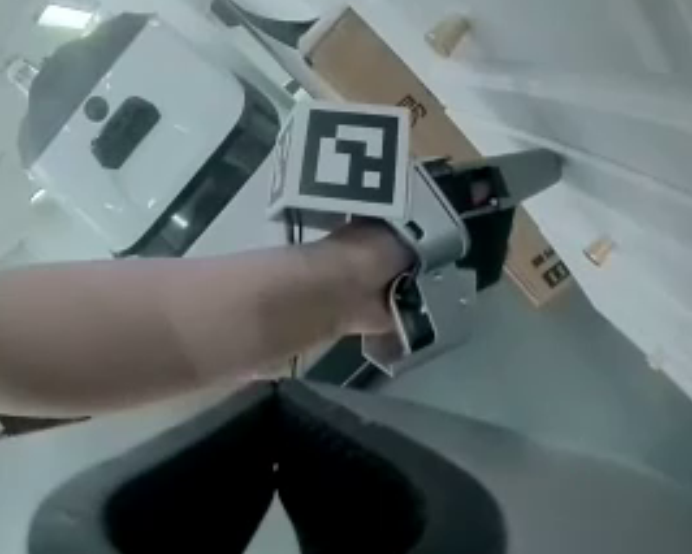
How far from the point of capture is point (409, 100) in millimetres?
503

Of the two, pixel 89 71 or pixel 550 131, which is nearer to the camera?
pixel 550 131

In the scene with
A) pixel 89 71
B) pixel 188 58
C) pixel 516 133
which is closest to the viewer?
pixel 516 133

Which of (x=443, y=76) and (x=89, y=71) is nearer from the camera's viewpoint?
(x=443, y=76)

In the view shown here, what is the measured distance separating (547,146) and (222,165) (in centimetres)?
65.2

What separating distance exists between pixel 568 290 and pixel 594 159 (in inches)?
25.28

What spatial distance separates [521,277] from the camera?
742mm

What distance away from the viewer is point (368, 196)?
20.4 cm

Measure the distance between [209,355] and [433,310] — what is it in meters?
0.13

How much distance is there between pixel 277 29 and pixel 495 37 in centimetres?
71.9

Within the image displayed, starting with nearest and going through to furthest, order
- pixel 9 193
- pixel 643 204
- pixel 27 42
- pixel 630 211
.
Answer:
pixel 643 204 < pixel 630 211 < pixel 27 42 < pixel 9 193

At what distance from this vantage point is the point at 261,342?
21.7cm

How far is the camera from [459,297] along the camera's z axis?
0.24 meters

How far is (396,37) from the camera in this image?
1.065 ft

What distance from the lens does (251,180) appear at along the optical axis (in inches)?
30.86

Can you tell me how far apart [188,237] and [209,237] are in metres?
0.05

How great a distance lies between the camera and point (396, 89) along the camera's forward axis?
1.617ft

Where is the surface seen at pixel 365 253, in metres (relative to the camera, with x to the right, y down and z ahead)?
(0.011, -0.013, 0.226)

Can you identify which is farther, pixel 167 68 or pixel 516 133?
pixel 167 68

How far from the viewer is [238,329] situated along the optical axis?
21.0cm

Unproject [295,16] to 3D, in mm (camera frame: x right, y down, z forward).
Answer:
(-89, -523, 677)

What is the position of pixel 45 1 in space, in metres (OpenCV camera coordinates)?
(-2.401, -2.167, 2.083)

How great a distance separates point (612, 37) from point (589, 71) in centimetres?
3.3
